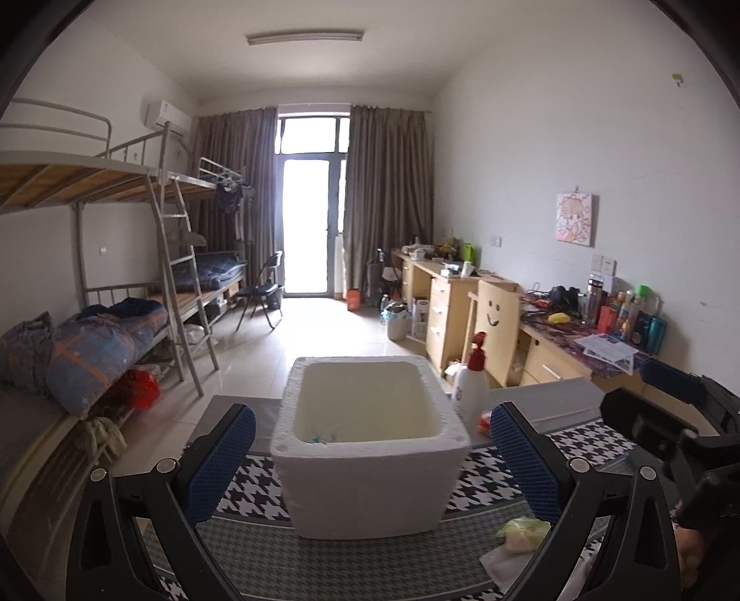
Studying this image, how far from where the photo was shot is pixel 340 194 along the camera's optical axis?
10.314 feet

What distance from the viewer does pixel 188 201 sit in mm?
2606

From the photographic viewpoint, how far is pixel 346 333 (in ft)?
8.272

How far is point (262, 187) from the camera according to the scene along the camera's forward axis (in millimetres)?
2802

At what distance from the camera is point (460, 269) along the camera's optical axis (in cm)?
179.3

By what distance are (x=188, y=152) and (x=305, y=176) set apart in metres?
1.525

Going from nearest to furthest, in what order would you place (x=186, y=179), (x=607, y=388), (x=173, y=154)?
(x=607, y=388) → (x=186, y=179) → (x=173, y=154)

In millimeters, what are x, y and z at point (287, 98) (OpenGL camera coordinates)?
(-989, 2667, -2500)

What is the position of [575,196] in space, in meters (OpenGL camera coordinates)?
(1.024, 0.631, -1.047)

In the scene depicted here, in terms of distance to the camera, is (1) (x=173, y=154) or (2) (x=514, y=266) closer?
(2) (x=514, y=266)

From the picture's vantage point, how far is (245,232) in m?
2.821

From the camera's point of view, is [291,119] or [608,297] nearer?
[608,297]

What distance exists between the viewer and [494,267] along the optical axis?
1.957m

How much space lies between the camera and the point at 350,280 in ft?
10.795

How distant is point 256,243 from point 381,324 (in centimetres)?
170.0

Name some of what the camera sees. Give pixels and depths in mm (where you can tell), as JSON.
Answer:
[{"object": "glass door", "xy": [308, 222]}, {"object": "floor tiles", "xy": [296, 333], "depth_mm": 2470}, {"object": "bunk bed", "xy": [93, 184]}]

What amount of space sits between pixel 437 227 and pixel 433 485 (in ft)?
10.454

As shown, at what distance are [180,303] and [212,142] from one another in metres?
2.254
